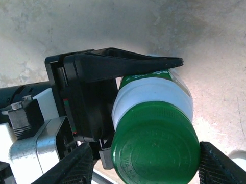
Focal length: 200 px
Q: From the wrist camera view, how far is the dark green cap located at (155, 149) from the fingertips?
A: 1.1cm
